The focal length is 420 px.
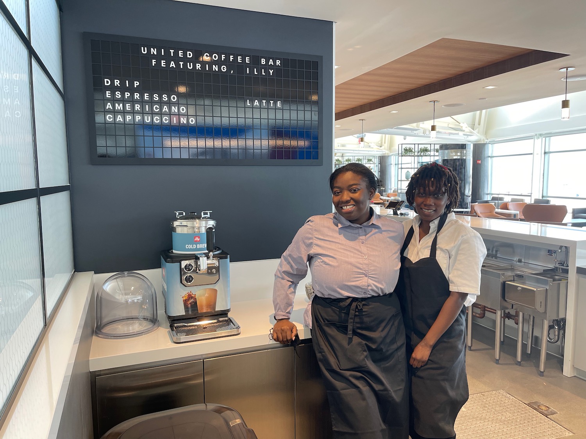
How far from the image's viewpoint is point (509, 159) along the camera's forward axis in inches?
507

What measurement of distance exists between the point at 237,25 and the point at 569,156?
1115cm

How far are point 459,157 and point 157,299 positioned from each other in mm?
9893

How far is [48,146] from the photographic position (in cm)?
157

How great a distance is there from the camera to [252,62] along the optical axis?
7.91 feet

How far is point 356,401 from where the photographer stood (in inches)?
64.7

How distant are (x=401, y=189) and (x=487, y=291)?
12837 mm

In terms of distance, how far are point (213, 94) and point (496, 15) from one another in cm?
184

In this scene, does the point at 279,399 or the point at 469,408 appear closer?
the point at 279,399

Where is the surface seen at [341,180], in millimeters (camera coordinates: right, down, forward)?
(197, -161, 1729)

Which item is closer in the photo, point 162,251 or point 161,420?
point 161,420

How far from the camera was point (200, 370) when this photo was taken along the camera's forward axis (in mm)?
1861

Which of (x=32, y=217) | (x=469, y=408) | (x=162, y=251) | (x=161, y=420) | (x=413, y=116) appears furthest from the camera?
(x=413, y=116)

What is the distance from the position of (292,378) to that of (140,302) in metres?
0.84

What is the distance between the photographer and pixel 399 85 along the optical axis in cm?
542

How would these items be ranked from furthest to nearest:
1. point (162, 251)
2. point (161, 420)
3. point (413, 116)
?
point (413, 116), point (162, 251), point (161, 420)

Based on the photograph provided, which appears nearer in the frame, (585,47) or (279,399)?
(279,399)

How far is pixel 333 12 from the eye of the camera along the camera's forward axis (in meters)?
2.44

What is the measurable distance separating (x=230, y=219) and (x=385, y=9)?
1.50 meters

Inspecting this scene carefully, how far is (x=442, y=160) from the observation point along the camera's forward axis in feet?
35.8

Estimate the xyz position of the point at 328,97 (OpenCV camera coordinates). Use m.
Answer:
(0.22, -0.76, 2.64)

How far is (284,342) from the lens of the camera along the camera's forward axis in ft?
6.24

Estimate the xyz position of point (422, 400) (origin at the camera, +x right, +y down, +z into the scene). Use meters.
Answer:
(0.52, 0.73, 1.70)
